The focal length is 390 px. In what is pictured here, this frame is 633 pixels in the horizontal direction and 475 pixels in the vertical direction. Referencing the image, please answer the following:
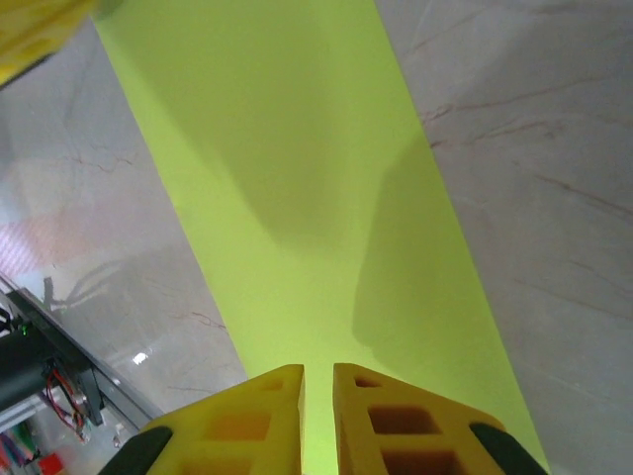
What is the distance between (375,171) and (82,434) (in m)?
0.434

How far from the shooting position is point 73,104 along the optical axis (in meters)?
0.171

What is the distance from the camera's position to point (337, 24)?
0.257 ft

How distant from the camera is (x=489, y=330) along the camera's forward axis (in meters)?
0.079

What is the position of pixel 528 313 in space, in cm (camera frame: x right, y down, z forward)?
(4.1, 1.4, 7.3)

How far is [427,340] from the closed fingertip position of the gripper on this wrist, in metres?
0.028

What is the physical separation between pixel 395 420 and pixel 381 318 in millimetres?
29

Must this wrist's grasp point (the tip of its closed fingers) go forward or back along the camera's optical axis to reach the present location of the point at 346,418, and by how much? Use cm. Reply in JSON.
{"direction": "back", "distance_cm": 2.7}

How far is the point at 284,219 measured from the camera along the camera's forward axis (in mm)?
108

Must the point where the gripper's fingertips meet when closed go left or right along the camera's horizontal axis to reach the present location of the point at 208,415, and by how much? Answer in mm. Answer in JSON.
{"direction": "left", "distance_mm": 20}

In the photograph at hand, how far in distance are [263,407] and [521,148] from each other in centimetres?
6.4

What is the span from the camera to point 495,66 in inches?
2.49

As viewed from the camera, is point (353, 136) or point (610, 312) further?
point (353, 136)

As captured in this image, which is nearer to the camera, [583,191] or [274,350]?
[583,191]

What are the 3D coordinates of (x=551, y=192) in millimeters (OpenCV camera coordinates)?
(40, -8, 64)

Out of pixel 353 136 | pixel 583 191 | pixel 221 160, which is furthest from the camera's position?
pixel 221 160

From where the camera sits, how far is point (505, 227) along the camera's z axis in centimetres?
7.0

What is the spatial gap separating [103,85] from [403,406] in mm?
154

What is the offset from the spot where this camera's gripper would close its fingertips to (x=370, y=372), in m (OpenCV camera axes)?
(0.011, -0.006, -0.010)

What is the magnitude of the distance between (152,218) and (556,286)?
14.2cm

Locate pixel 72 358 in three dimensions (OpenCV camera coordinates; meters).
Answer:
(-0.196, 0.098, 0.315)

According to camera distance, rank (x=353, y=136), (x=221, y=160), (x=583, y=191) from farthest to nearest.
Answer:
(x=221, y=160), (x=353, y=136), (x=583, y=191)

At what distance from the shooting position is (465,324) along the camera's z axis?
0.082m

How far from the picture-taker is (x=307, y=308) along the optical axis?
114 millimetres

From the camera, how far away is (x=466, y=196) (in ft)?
0.241

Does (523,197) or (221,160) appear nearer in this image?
(523,197)
